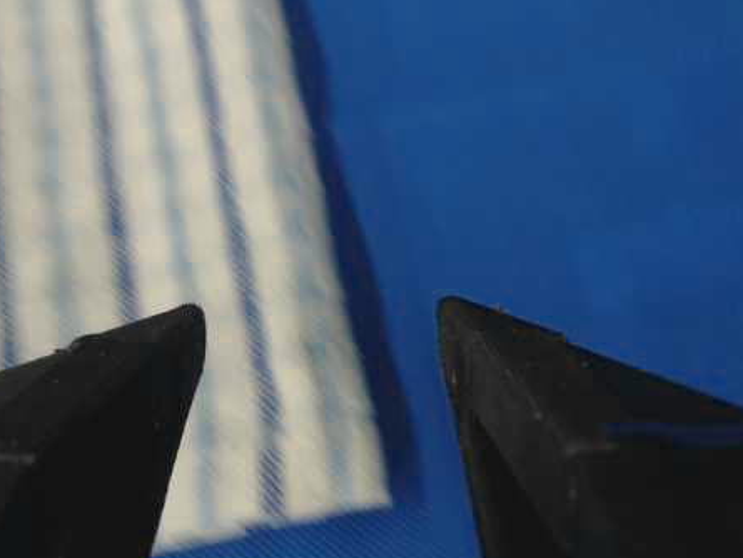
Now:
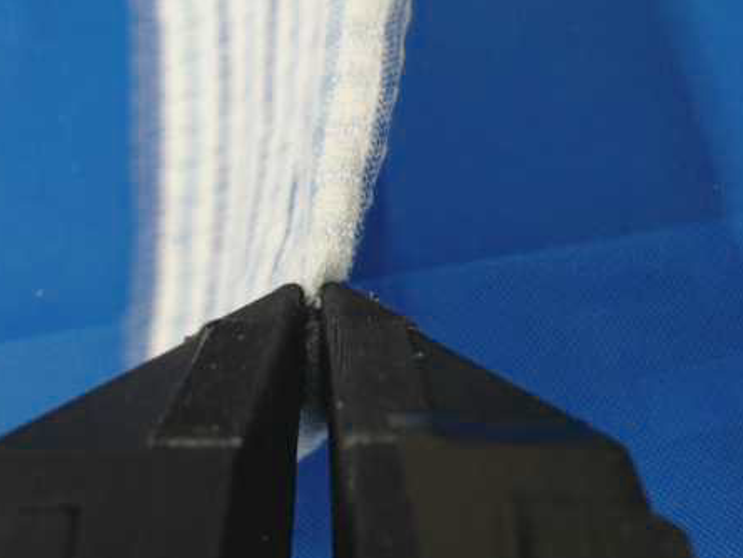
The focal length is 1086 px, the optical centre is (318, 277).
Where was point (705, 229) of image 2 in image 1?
[644, 72]
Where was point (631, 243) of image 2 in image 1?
[561, 90]
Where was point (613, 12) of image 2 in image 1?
out of view
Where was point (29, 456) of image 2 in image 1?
on the gripper
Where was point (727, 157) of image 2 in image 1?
out of view
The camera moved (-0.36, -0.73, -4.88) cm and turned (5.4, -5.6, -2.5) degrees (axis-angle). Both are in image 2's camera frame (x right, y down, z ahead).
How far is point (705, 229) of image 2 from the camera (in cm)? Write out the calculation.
Match in image 1: (644, 72)
Lens distortion: small
Corrected for the turn = (644, 72) rotated by (-5.4, 5.6, 2.5) degrees = (765, 188)
Disparity in x = 765 − 705 = 60 px
Pixels from centre = 765 − 318 = 447 px
Depth = (focal length × move right − pixels from centre × move ahead) / disparity = (1086 × (-0.36) − 447 × (-4.88)) / 60 = (-390.96 − (-2181.36)) / 60 = 1790.4 / 60 = 29.8 cm
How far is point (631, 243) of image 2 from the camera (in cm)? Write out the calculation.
Match in image 1: (561, 90)
Lens distortion: small
Corrected for the turn = (561, 90) rotated by (-5.4, 5.6, 2.5) degrees = (678, 204)
Disparity in x = 678 − 631 = 47 px
Pixels from centre = 678 − 318 = 360 px
Depth = (focal length × move right − pixels from centre × move ahead) / disparity = (1086 × (-0.36) − 360 × (-4.88)) / 47 = (-390.96 − (-1756.8)) / 47 = 1365.84 / 47 = 29.1 cm
